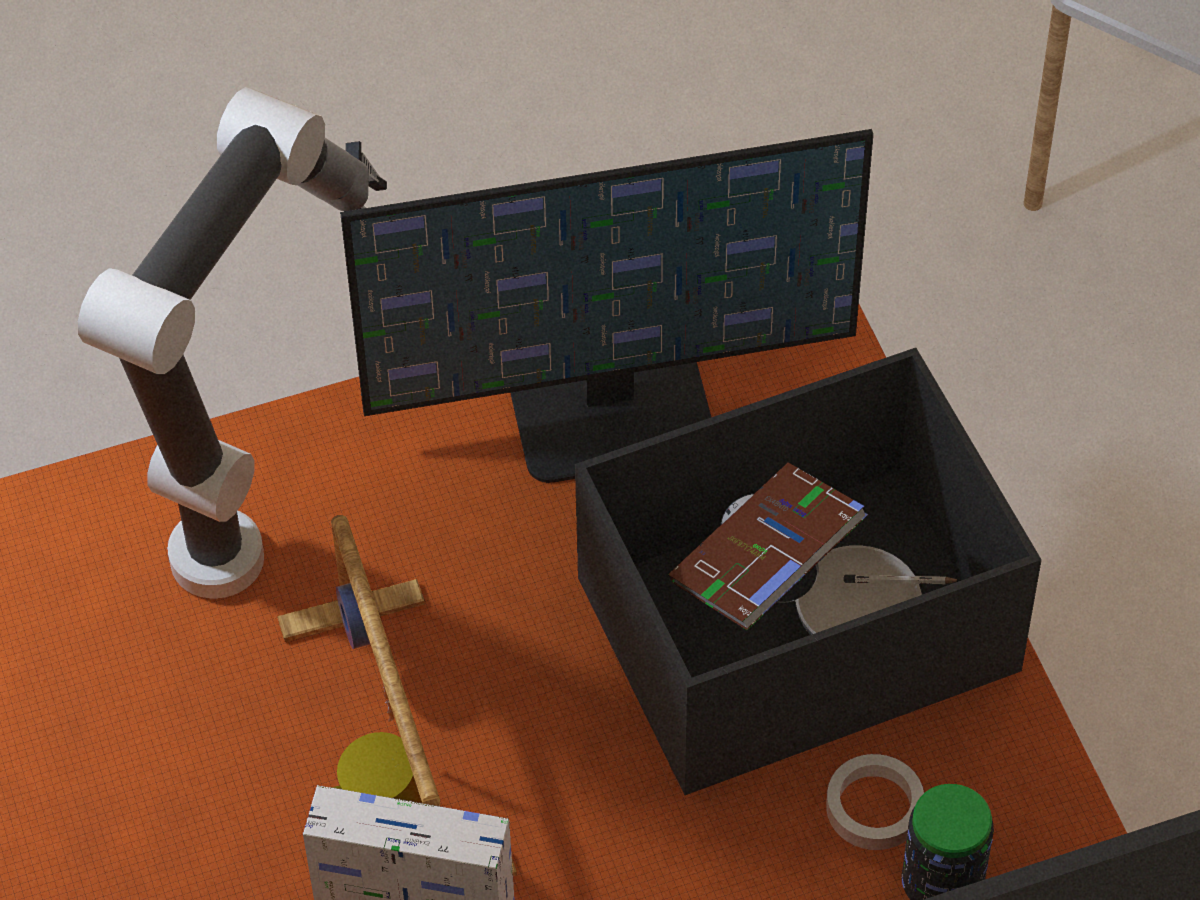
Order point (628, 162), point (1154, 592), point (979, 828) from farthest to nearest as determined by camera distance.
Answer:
point (628, 162)
point (1154, 592)
point (979, 828)

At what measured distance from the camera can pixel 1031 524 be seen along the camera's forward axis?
15.051ft

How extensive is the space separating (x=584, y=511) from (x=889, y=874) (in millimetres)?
501

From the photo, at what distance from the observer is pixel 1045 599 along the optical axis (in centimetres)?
451.6

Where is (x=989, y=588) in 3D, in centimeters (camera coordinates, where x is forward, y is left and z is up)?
(343.6, -40.4, -14.4)

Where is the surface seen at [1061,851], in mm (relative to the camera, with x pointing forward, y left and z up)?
(3482, -485, -422)

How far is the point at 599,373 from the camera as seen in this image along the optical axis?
374.7 cm

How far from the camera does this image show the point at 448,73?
200.10 inches

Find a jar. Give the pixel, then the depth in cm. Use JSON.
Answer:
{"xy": [946, 841], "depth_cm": 333.4}

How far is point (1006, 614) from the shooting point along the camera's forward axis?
3.50 m

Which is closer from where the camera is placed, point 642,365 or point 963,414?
point 642,365

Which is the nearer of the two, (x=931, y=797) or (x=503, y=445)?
(x=931, y=797)

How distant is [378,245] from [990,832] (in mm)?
881

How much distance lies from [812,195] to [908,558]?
432 mm

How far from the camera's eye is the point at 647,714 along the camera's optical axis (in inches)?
140.58

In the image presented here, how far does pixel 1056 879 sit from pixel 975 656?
1.354ft

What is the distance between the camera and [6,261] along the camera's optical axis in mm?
4876

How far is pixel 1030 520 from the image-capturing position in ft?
15.06
